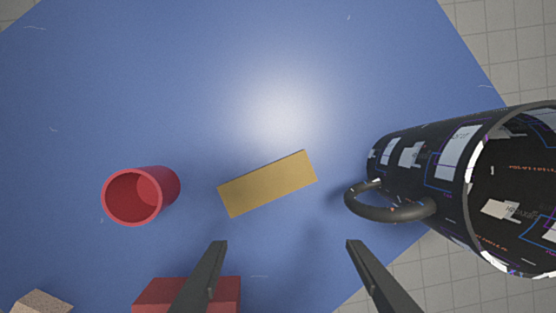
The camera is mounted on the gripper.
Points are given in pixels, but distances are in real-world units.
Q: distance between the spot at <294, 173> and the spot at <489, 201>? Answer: About 6.3 inches.
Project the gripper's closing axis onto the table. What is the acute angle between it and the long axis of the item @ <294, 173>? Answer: About 23 degrees.
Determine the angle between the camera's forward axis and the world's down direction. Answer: About 6 degrees.
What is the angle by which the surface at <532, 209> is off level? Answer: About 86 degrees.
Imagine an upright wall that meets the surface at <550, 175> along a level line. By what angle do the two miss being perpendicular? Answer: About 87 degrees.
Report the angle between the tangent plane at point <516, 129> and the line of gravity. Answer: About 4 degrees.
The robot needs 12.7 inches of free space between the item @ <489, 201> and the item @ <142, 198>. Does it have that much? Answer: No.
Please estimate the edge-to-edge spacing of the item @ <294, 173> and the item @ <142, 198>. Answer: About 1.5 inches.
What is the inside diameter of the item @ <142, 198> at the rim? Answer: About 1.6 inches.
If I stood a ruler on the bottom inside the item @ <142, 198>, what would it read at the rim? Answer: About 1.5 inches.
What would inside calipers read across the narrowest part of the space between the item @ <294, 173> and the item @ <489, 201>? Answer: About 1.2 inches.
